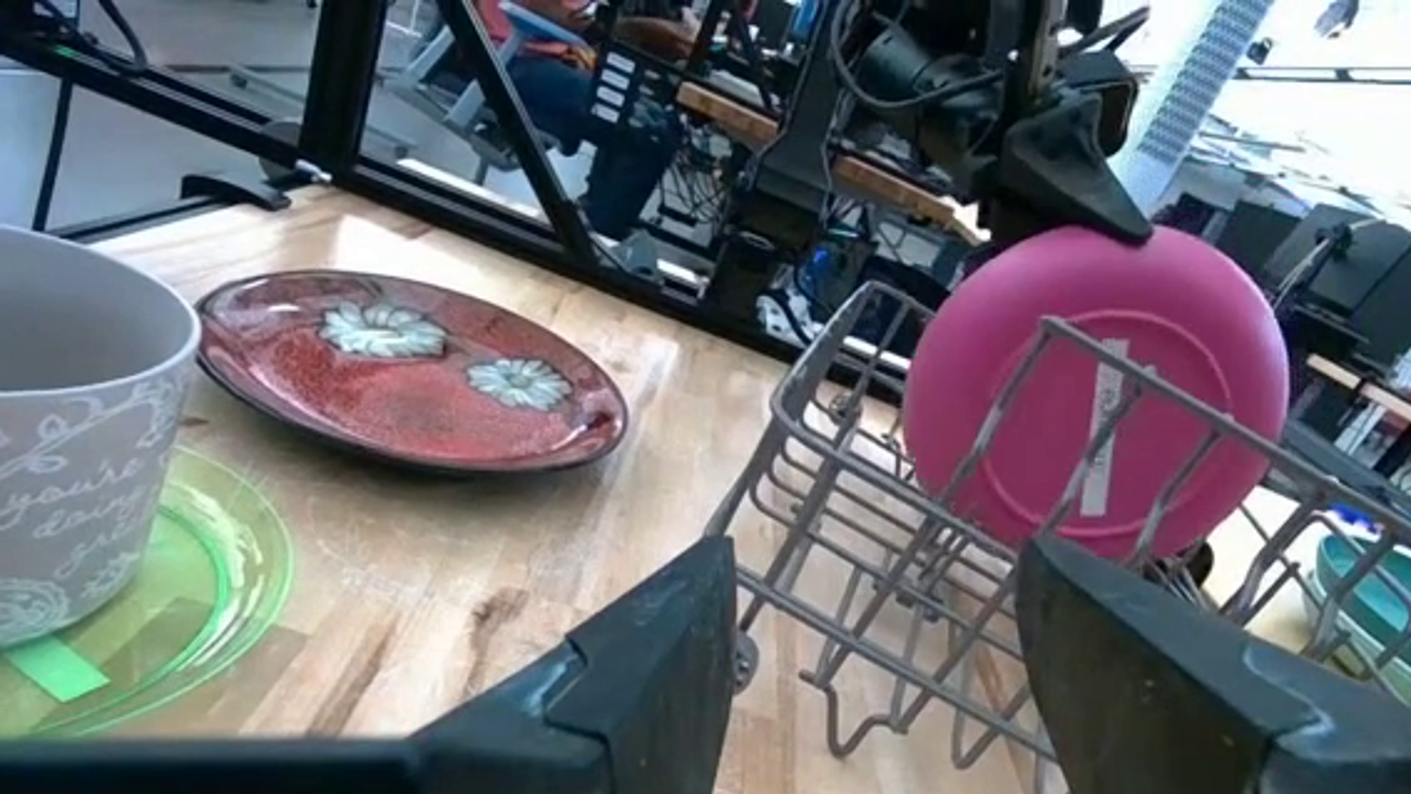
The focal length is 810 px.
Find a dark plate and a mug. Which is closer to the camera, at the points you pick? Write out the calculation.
Dark plate: at (379, 359), depth ≈ 43.7 cm
Mug: at (95, 322), depth ≈ 25.4 cm
Comparison: 25.4 < 43.7
Closer: mug
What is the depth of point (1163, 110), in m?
2.149
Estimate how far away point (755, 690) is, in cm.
34.9
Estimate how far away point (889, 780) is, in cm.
33.5
